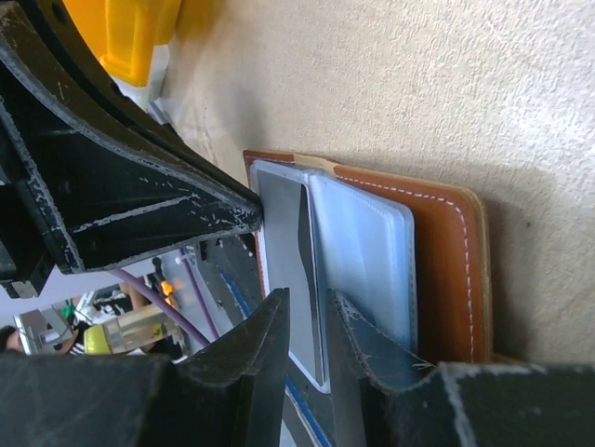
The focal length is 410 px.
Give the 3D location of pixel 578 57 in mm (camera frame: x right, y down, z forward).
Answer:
(46, -27, 65)

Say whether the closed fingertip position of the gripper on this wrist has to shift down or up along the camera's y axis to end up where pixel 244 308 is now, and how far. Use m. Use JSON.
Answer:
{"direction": "down", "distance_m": 0.035}

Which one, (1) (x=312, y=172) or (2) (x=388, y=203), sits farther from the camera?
(1) (x=312, y=172)

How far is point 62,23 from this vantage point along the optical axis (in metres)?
0.153

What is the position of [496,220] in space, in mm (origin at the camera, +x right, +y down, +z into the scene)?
(44, -1, 88)

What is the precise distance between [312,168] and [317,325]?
0.061 m

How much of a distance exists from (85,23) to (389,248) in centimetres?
27.2

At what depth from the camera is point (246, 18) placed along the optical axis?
0.572 ft

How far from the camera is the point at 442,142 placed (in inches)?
3.78

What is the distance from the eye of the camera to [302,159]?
15.6 centimetres

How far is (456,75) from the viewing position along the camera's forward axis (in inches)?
3.43

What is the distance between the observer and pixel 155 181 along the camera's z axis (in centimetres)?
16.9

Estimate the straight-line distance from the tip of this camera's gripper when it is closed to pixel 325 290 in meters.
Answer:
0.008

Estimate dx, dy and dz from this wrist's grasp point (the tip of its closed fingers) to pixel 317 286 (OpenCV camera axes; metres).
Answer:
(0.005, -0.005, 0.002)

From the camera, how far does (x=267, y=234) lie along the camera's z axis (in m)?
0.192

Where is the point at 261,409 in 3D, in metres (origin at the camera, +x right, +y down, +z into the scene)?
(-0.006, 0.031, 0.067)

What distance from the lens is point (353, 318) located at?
0.106 meters

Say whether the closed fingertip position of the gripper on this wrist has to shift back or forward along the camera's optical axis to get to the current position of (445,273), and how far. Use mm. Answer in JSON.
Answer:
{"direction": "back", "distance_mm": 53}

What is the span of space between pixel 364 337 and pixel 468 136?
2.01 inches

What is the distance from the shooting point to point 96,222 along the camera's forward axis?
0.543ft

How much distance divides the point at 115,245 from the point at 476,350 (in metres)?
0.153

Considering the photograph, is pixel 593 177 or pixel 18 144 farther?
pixel 18 144

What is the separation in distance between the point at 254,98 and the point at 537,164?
0.141 m

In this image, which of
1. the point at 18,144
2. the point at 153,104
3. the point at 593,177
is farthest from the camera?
the point at 153,104

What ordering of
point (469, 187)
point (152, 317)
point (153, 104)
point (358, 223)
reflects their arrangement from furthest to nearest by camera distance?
point (152, 317) → point (153, 104) → point (358, 223) → point (469, 187)

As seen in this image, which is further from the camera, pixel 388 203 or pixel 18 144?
pixel 18 144

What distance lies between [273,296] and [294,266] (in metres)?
0.040
